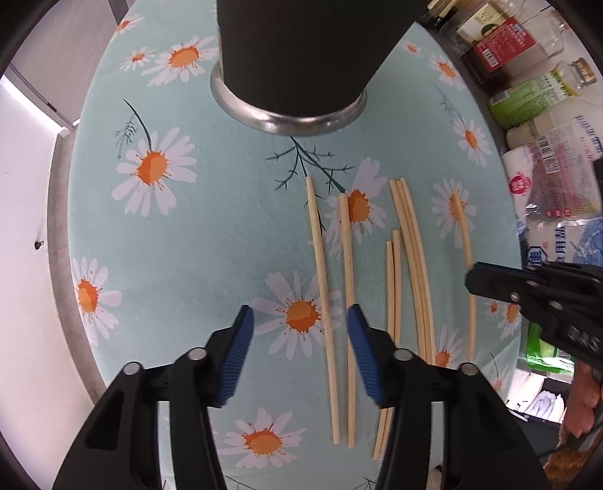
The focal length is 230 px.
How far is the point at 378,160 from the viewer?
5.96 inches

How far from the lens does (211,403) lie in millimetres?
60

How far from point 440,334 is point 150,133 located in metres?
0.267

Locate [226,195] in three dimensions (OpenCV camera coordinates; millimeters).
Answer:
(-45, -34, 129)

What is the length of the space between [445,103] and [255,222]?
0.757 feet

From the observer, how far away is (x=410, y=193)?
0.156 m

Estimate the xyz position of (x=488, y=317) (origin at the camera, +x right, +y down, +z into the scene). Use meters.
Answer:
(0.189, 0.066, 0.175)

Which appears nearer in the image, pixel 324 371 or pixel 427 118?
pixel 324 371

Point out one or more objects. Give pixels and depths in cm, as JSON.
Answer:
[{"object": "black metal-rimmed holder cup", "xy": [297, 64], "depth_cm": 8.4}]

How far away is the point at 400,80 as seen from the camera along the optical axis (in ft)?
0.535

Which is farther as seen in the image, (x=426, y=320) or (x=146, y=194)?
(x=426, y=320)

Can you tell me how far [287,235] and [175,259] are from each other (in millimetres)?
69

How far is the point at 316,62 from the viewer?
8.3cm

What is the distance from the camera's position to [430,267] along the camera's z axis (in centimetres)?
15.7

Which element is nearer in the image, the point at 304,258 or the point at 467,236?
the point at 304,258

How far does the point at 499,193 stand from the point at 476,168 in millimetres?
49

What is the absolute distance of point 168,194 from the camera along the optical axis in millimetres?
122

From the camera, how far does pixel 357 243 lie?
0.477 feet
